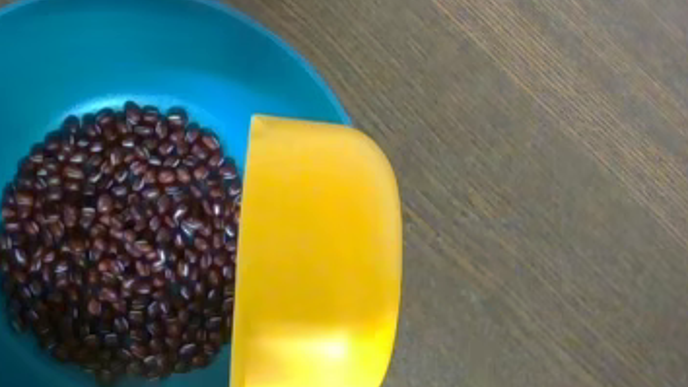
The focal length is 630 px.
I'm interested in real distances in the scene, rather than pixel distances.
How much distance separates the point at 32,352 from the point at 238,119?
0.411 feet

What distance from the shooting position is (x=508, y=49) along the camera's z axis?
359 mm

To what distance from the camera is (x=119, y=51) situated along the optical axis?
230 millimetres

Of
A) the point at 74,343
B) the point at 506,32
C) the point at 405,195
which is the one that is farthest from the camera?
the point at 506,32

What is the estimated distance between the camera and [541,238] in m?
0.35

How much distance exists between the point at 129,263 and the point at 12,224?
0.05m

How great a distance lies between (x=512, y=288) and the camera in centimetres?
34.7

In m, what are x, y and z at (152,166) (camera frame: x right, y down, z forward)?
(-0.079, -0.011, 0.254)

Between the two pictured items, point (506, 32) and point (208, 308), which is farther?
point (506, 32)

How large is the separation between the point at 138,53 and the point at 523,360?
0.813 ft

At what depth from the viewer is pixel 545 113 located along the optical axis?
36.2 cm

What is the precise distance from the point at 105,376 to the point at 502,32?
26.8 cm

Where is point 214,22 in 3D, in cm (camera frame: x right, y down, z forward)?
(-4.5, -5.9, 21.5)

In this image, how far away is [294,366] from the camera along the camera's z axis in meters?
0.09

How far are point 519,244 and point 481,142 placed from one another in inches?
2.25

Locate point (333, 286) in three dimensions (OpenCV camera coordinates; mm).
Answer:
(-2, 14, 94)

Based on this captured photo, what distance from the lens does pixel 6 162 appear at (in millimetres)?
236

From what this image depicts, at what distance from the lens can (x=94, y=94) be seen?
0.24 meters

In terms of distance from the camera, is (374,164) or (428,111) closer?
(374,164)

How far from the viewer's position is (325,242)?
0.10m

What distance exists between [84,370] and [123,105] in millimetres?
110

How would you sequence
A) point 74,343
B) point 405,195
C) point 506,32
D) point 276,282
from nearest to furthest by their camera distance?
point 276,282, point 74,343, point 405,195, point 506,32

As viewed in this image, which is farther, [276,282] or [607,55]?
[607,55]
